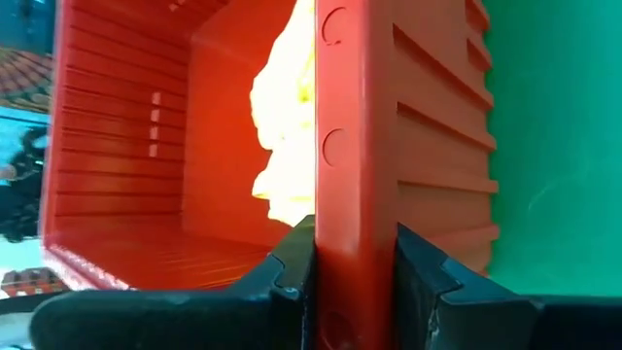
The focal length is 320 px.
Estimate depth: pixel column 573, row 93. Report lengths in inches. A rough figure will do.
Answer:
7 in
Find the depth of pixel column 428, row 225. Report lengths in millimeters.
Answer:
113 mm
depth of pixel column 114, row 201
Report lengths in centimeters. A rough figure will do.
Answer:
30 cm
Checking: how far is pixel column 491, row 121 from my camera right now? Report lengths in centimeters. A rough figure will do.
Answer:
20 cm
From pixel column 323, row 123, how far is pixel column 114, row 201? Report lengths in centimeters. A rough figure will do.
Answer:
30 cm
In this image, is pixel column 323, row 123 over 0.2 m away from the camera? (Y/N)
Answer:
N
